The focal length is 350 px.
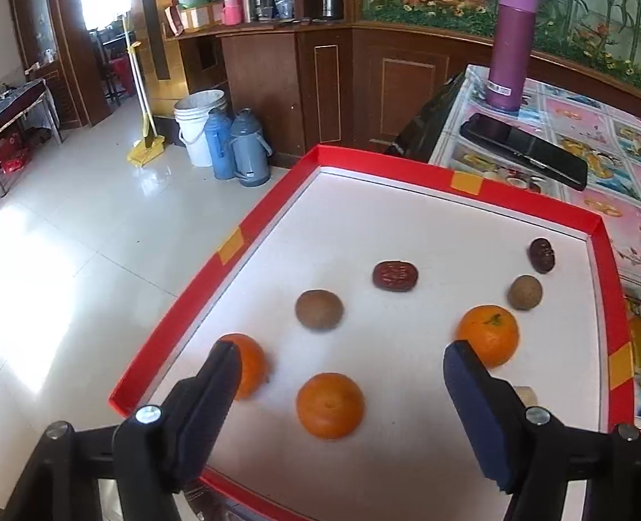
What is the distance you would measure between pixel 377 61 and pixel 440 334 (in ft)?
4.646

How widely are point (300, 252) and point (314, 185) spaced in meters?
0.081

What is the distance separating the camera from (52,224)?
1.632 meters

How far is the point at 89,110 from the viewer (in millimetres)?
2618

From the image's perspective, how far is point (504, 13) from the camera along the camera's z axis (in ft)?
1.169

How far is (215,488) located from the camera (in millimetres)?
116

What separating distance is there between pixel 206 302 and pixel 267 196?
9.0 centimetres

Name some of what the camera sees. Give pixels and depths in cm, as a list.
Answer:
- red-rimmed tray [610, 293]: 17.5 cm

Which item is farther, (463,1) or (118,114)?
(118,114)

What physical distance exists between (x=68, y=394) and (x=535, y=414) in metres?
1.381

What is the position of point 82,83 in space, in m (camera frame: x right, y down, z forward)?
(-2.349, -1.684, 2.423)

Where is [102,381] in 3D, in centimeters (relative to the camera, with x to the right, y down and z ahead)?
(-76.9, 42.2, 97.9)

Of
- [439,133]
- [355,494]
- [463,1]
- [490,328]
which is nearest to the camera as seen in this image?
[355,494]

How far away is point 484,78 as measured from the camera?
53.4cm

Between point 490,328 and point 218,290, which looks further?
point 218,290

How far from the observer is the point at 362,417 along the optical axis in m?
0.150

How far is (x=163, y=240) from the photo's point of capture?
144.4cm

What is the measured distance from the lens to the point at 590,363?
161 millimetres
